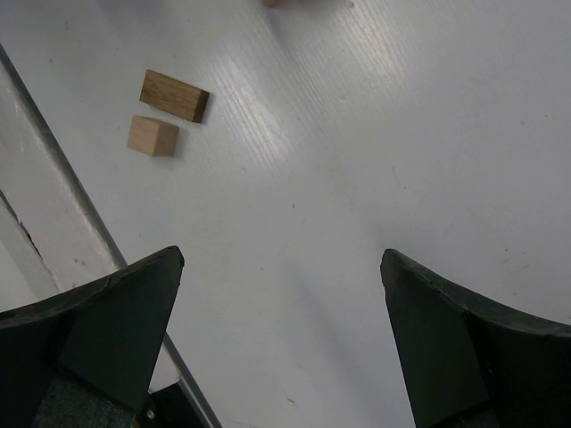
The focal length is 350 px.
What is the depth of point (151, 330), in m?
0.12
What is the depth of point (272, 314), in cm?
33.6
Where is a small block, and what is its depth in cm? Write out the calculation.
Location: (183, 100)
Edges: (143, 85), (205, 108)
Size in the image = sqrt((205 - 143)^2 + (108 - 85)^2) = 66 px
Physical size ≈ 6.2 cm
Distance = focal length * physical size / size in the image = 350 * 6.2 / 66 = 32.9 cm
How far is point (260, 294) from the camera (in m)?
0.34
